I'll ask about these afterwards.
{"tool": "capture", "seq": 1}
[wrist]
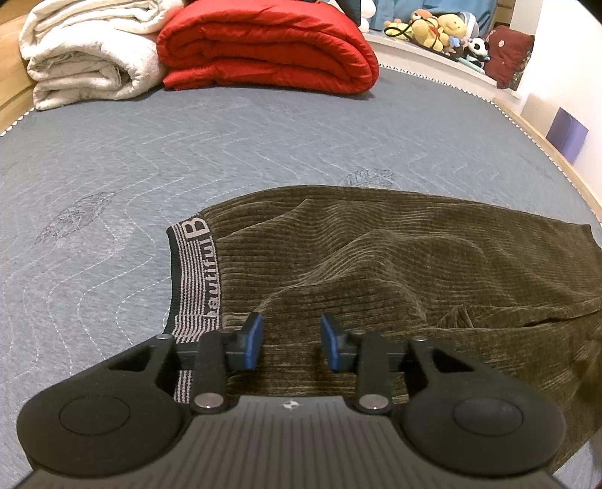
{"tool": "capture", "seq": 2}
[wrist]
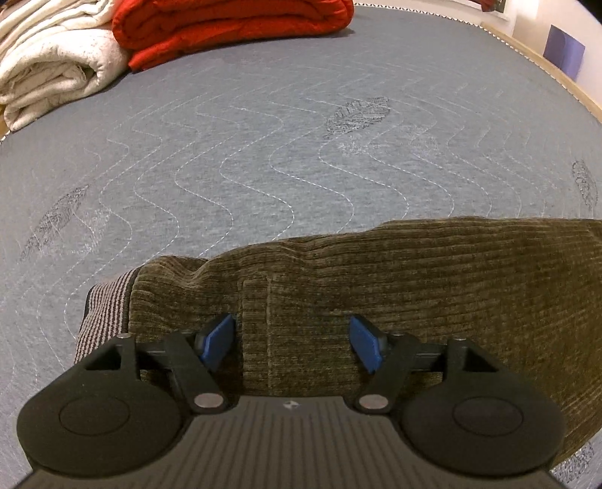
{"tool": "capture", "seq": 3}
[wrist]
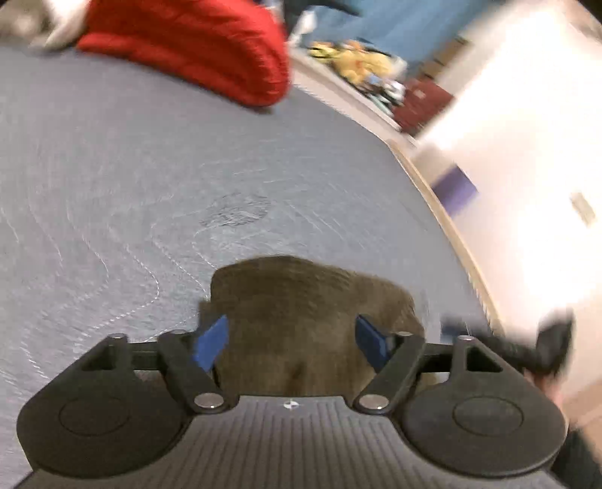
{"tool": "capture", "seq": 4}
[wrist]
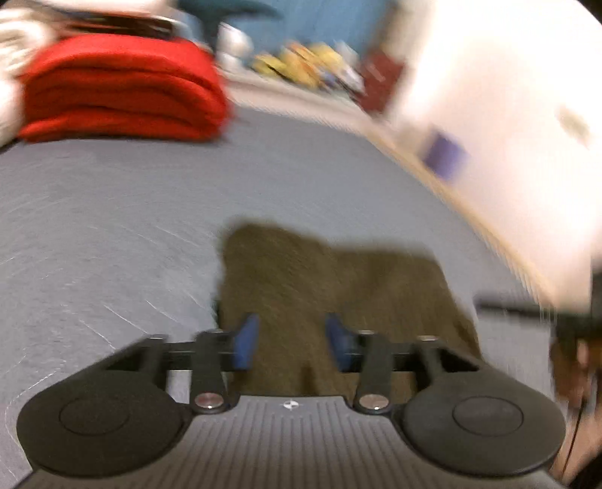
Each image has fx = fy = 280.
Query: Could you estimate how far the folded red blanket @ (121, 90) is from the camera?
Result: About 54.1 cm.
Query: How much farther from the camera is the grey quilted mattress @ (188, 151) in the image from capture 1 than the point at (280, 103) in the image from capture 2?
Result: 7.9 cm.
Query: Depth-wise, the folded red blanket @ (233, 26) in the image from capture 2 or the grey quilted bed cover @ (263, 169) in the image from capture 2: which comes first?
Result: The grey quilted bed cover.
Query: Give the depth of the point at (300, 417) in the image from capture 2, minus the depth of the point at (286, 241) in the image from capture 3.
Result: -36.6 cm.
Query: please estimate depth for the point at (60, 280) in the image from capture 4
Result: About 24.8 cm.
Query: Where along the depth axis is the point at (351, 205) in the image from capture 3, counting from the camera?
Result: About 63.6 cm.
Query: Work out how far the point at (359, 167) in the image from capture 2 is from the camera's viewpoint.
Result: About 27.0 cm.
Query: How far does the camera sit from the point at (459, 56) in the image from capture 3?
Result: About 122.4 cm.
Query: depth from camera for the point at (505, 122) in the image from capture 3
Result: About 114.8 cm.
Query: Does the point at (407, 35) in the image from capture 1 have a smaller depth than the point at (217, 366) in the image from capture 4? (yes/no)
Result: No.
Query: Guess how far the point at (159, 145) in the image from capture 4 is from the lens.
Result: About 60.3 cm.
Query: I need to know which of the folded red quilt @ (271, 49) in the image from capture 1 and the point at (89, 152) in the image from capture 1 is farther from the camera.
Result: The folded red quilt @ (271, 49) in the image from capture 1.
